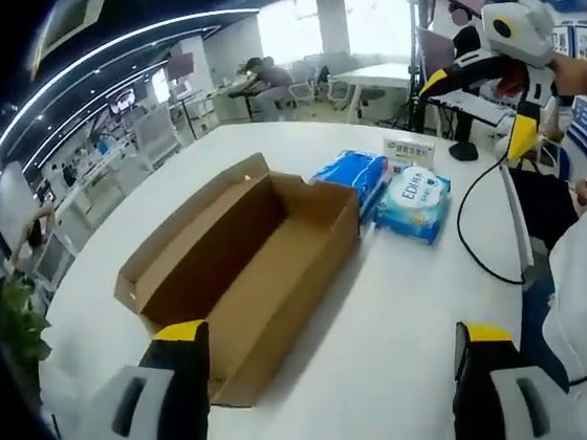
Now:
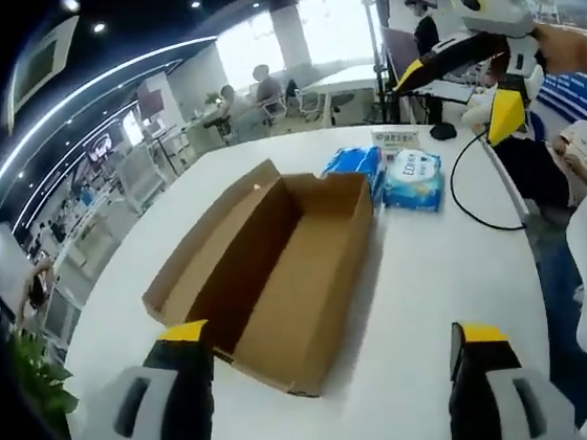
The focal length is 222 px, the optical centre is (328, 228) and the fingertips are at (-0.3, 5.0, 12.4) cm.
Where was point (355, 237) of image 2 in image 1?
[329, 254]
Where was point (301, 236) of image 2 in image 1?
[278, 239]
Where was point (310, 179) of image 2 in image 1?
[298, 183]
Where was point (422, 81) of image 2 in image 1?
[444, 91]
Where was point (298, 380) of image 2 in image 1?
[225, 390]
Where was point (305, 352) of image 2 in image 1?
[242, 361]
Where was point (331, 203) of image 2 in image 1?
[315, 212]
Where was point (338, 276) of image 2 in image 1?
[296, 290]
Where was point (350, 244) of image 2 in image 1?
[319, 261]
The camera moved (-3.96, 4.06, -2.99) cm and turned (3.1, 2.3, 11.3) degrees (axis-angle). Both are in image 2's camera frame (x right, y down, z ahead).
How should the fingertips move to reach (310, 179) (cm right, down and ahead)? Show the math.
Match in image 1: (298, 183)
Lens distortion: small
Corrected for the turn = (298, 183) rotated by (-3.1, -2.3, -11.3) degrees = (282, 203)
Parallax in x = 282 - 310 = -28 px
Pixels from centre = 282 - 328 = -46 px
Depth = (focal length * move right - pixels from centre * move ahead) / parallax = (222 * (-3.96) - (-46) * (-2.99)) / (-28) = (-879.12 - 137.54) / (-28) = -1016.66 / (-28) = 36.3 cm
Right of the camera = (x - centre x) * depth / focal length = (310 - 328) * 36.3 / 222 = -2.9 cm
Down from the camera = (y - centre y) * depth / focal length = (179 - 228) * 36.3 / 222 = -8.0 cm
Offset = (right, down, depth) - fingertips = (-2.9, -8.0, 36.3) - (-0.3, 5.0, 12.4) = (-2.6, -13.0, 23.9) cm
Between the fingers? no
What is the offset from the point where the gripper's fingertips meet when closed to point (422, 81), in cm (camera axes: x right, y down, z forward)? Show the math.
Match in image 1: (444, 91)
Lens distortion: too large to triangulate
Estimated depth ≈ 19.2 cm
Right of the camera ≈ 10.6 cm
Down from the camera ≈ -16.6 cm
Offset = (right, down, depth) - fingertips = (10.6, -16.6, 19.2) - (-0.3, 5.0, 12.4) = (10.9, -21.6, 6.8) cm
Between the fingers? no
